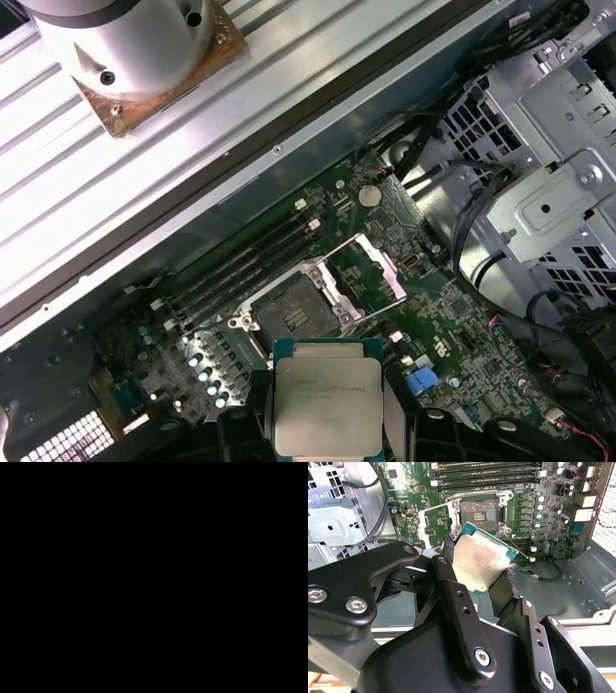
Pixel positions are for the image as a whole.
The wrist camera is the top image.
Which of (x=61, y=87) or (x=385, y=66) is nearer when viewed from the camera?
(x=385, y=66)

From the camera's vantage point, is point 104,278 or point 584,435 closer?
point 104,278

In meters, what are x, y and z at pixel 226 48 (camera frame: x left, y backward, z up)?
(0.075, -0.360, 0.177)

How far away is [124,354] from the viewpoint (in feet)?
1.083

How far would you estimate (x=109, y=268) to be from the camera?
0.611 ft

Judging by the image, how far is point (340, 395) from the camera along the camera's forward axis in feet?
0.491

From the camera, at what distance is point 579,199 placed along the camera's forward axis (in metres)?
0.252

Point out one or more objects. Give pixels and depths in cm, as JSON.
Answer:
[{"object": "thin silver-grey metal cpu cover", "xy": [390, 277], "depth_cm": 28.4}]

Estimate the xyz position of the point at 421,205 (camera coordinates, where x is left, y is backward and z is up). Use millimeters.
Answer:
(-105, -350, 27)

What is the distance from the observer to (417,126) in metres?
0.355

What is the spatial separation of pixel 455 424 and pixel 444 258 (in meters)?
0.238

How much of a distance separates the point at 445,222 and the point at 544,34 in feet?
0.531

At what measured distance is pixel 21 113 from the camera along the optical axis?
368 millimetres

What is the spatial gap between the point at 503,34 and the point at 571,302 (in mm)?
233

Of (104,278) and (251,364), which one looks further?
(251,364)

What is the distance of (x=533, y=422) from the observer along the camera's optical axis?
1.056 feet

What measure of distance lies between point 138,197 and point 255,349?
0.181 metres

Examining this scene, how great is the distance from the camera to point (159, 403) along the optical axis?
32.4cm
